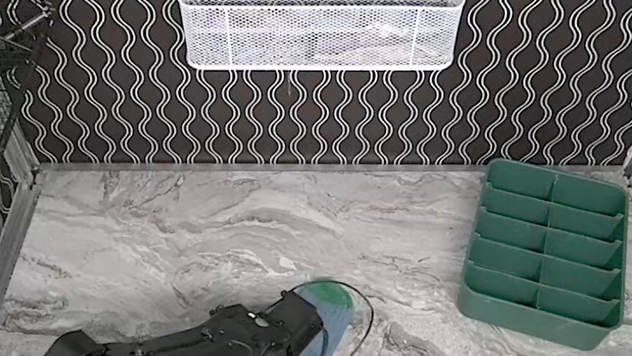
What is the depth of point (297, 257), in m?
1.097
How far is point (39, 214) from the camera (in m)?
1.160
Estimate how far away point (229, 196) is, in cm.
118.9
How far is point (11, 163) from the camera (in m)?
1.229
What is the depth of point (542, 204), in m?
1.085
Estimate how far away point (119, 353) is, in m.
0.528
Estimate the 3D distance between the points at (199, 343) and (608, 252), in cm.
73.9
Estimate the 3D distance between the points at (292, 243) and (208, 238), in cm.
14.9
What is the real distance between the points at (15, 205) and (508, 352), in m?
0.938
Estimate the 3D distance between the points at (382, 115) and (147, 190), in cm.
46.1
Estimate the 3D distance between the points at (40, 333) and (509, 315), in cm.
72.6
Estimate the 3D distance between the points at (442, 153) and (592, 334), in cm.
45.6
